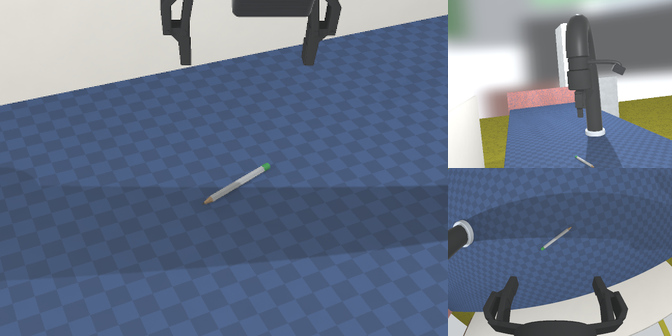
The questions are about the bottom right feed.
distance camera to point <561, 201>:
26 centimeters
distance camera to point <665, 291>:
44 centimeters
distance camera to the pencil @ <556, 238>:
30 centimeters
